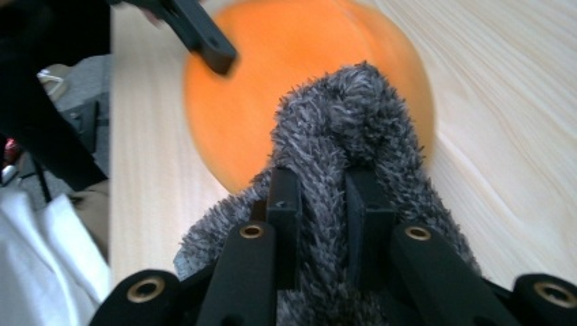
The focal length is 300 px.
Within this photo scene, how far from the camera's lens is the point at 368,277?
0.246 ft

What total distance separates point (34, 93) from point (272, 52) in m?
0.357

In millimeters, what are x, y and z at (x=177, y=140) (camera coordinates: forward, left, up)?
(229, 86, 17)

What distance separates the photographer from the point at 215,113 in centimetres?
13.1

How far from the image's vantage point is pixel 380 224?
71 millimetres

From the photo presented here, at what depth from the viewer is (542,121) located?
0.183 metres

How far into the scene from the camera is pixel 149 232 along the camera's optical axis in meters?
0.190

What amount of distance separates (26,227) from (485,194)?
377 millimetres

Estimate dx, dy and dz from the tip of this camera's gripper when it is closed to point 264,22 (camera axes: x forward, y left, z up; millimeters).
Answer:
(24, 20, 72)

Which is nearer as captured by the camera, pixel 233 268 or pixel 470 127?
pixel 233 268

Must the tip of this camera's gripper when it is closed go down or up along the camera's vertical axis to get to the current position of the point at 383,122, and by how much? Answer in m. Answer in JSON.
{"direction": "up", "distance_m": 0.018}

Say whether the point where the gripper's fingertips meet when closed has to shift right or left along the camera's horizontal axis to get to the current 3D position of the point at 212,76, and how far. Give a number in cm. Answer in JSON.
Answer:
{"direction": "left", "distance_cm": 4.4}

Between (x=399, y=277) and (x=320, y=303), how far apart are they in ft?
0.082

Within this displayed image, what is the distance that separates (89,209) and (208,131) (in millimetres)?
250

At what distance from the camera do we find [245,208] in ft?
0.295

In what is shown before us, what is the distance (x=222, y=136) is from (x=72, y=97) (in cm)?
165.2

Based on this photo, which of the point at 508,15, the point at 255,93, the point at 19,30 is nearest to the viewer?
the point at 255,93

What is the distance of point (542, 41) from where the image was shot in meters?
0.217

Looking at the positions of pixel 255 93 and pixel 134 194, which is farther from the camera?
pixel 134 194

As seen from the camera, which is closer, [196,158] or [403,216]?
[403,216]

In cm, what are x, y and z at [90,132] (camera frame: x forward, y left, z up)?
(122.6, 82.5, 12.8)

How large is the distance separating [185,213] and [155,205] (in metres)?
0.025

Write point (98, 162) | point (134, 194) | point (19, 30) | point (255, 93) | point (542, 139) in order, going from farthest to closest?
point (98, 162)
point (19, 30)
point (134, 194)
point (542, 139)
point (255, 93)

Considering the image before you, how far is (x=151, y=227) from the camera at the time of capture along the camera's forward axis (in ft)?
0.630

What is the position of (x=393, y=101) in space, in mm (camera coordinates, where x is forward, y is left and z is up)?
(83, -30, 17)

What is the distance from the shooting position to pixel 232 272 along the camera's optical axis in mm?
56

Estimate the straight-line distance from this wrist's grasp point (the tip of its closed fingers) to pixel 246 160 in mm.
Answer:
26
